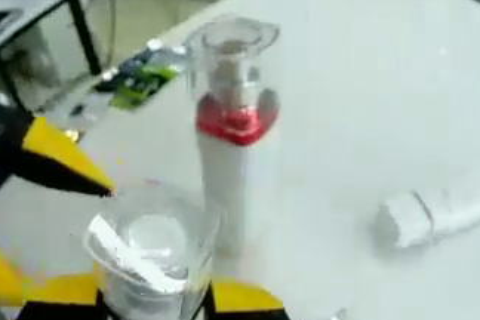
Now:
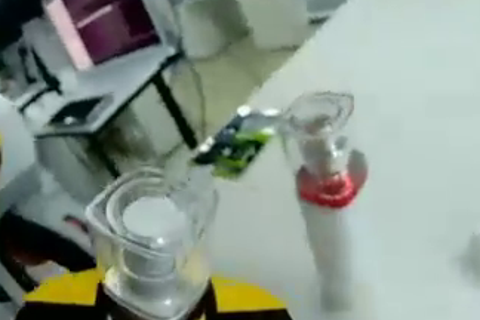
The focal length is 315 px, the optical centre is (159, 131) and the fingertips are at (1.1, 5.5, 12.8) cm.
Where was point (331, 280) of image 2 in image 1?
[225, 224]
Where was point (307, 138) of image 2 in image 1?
[218, 59]
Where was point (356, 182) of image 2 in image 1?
[264, 121]
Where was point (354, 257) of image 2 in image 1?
[254, 201]
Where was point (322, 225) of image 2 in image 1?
[220, 162]
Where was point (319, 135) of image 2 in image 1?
[231, 58]
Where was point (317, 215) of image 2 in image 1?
[216, 150]
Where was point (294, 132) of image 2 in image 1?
[204, 52]
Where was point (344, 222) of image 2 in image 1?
[246, 163]
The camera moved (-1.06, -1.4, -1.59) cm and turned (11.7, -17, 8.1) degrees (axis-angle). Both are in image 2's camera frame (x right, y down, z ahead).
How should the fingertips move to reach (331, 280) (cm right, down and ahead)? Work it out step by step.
Same point in image 1: (225, 224)
Lens distortion: too large to triangulate
Estimated depth ≈ 18.0 cm
Right of the camera ≈ 12.1 cm
Down from the camera ≈ 10.5 cm
Offset = (right, down, depth) − fingertips = (12.1, 10.5, 18.0) − (1.1, 5.5, 12.8) = (11.0, 5.0, 5.2) cm
Is that point where the fingertips would close? no
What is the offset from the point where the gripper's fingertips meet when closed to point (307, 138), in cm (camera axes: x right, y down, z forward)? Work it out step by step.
Same point in image 1: (218, 59)
Lens distortion: too large to triangulate
Estimated depth ≈ 14.2 cm
Right of the camera ≈ 7.2 cm
Down from the camera ≈ 0.3 cm
Offset = (right, down, depth) − fingertips = (7.2, 0.3, 14.2) − (1.1, 5.5, 12.8) = (6.1, -5.2, 1.4) cm
Is that point where the fingertips would close? no
